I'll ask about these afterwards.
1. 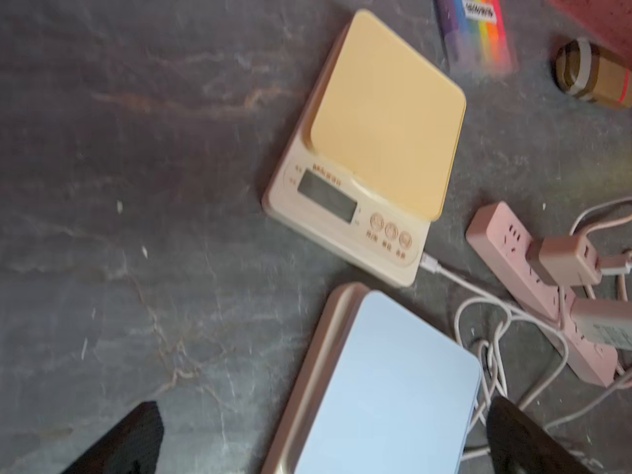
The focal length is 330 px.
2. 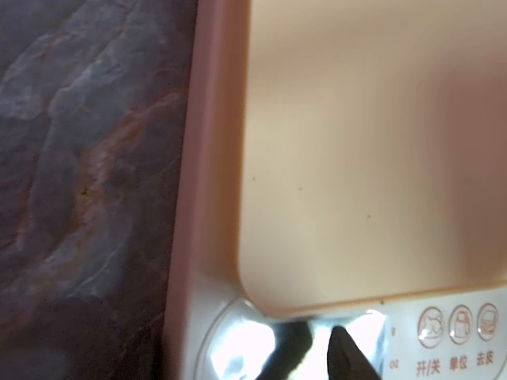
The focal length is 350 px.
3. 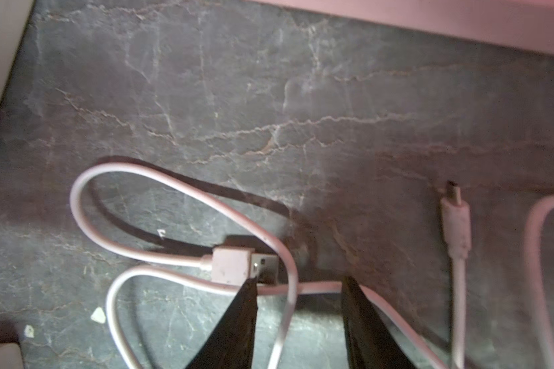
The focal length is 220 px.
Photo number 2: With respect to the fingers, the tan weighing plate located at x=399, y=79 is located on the right.
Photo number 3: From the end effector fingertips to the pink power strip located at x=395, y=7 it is 4.4 inches.
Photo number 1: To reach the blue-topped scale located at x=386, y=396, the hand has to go right.
